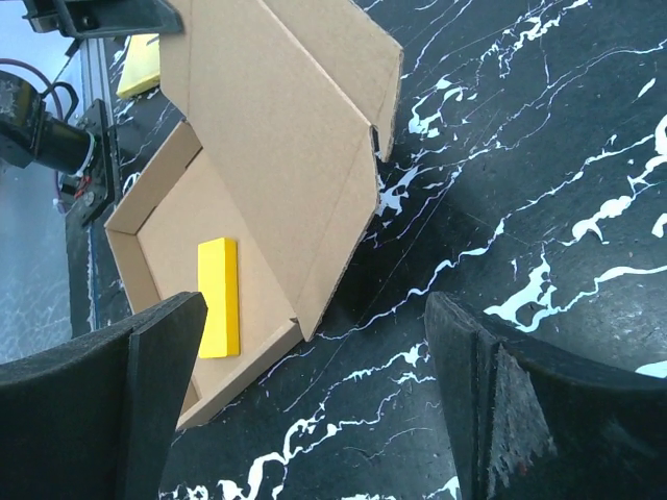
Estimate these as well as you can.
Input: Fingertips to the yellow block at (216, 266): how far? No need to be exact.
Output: 18 centimeters
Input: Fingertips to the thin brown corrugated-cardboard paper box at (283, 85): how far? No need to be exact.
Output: 10 centimeters
